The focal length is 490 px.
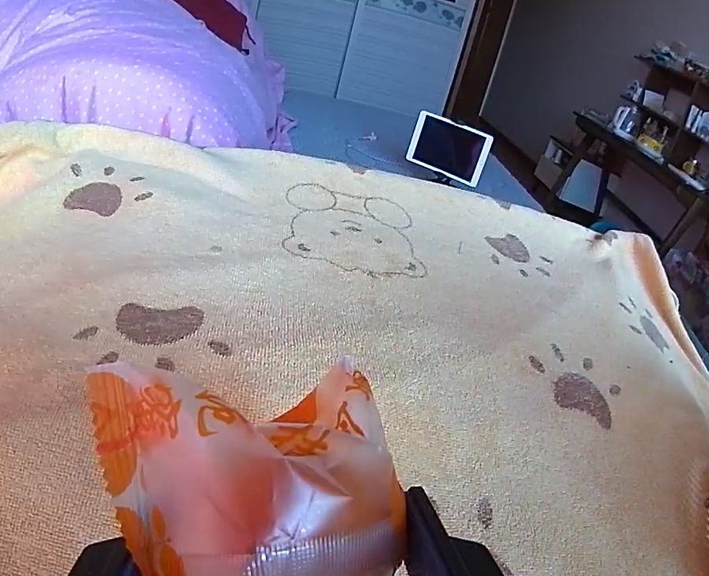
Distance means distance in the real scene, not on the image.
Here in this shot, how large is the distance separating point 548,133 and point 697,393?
4.046m

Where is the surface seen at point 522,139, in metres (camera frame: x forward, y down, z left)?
(4.264, -1.427, -1.592)

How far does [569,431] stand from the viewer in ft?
0.797

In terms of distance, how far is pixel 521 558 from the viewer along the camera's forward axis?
17.9 cm

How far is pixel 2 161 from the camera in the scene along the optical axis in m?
0.288

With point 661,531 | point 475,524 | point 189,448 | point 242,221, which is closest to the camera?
point 189,448

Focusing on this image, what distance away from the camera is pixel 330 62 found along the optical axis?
3404 millimetres

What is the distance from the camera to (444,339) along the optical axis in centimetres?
27.3

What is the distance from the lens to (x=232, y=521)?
0.259 ft

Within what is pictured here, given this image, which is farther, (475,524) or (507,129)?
(507,129)

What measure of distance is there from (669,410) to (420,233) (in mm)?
233

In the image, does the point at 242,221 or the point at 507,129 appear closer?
the point at 242,221

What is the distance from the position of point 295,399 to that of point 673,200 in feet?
9.820

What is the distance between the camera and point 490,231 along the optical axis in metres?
0.411

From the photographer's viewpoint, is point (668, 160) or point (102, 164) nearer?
point (102, 164)

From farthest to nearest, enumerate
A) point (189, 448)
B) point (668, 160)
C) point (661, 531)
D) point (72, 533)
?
1. point (668, 160)
2. point (661, 531)
3. point (72, 533)
4. point (189, 448)

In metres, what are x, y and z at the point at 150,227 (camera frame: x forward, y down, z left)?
(0.289, -0.042, 0.127)

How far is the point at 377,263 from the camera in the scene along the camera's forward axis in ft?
1.059

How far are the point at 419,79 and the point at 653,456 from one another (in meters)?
3.699

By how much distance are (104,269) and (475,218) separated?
11.84 inches

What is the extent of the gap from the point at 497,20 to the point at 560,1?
44.77 inches

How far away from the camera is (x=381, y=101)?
11.793 ft

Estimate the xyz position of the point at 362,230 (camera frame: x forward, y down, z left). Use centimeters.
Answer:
(35.3, -4.2, -0.6)
